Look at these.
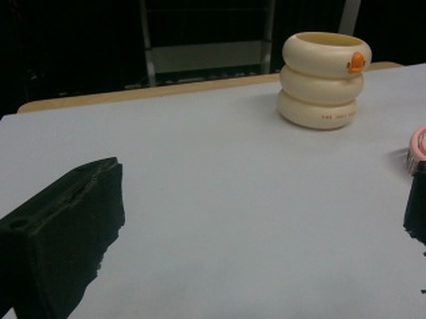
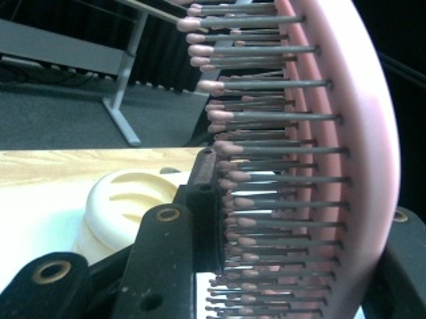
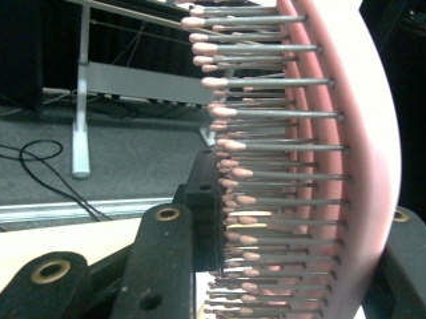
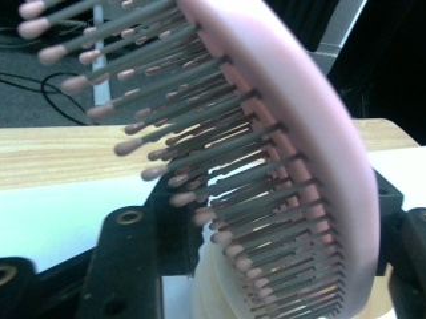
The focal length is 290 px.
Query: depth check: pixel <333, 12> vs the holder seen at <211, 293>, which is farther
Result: Pixel <333, 12>.
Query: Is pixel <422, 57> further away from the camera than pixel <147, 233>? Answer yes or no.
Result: Yes.
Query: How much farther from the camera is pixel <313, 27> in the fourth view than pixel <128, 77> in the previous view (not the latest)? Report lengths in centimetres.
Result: 61.6 cm.
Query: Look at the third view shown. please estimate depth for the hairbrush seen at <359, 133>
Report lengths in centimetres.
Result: 5.5 cm.
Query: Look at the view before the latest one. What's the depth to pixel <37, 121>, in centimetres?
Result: 158.4 cm.
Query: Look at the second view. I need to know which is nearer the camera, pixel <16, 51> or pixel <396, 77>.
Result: Pixel <396, 77>.
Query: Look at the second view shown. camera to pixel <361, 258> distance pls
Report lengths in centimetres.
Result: 6.2 cm.
